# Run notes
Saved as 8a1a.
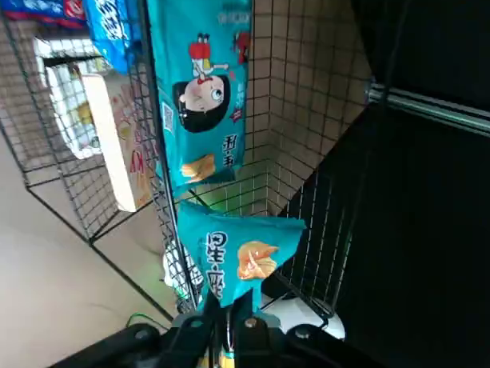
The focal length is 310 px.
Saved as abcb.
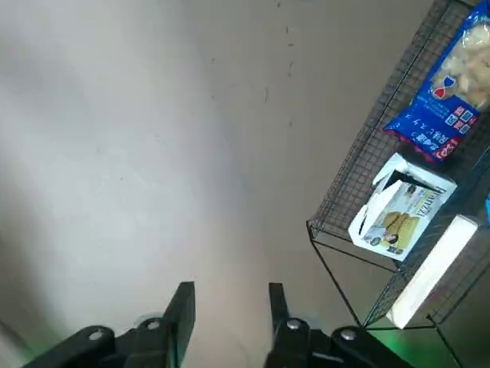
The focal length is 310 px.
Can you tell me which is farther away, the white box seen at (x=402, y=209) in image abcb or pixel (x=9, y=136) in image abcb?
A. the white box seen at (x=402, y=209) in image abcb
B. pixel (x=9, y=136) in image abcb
B. pixel (x=9, y=136) in image abcb
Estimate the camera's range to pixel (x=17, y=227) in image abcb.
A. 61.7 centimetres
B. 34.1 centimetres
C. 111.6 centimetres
A. 61.7 centimetres
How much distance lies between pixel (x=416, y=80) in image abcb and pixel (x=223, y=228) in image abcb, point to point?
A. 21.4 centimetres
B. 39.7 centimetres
B. 39.7 centimetres
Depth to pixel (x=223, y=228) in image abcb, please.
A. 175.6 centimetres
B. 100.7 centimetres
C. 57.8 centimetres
C. 57.8 centimetres
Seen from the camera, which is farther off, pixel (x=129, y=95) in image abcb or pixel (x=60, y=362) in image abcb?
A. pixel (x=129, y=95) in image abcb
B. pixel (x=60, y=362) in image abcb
A. pixel (x=129, y=95) in image abcb
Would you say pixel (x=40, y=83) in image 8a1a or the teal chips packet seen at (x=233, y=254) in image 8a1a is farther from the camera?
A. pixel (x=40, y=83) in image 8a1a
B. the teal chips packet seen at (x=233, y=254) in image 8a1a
A. pixel (x=40, y=83) in image 8a1a
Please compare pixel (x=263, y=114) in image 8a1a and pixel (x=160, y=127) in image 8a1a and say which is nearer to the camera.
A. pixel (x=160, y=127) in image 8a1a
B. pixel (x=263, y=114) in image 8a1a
A. pixel (x=160, y=127) in image 8a1a
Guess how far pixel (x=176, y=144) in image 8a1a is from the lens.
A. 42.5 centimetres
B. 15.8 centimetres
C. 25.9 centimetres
B. 15.8 centimetres
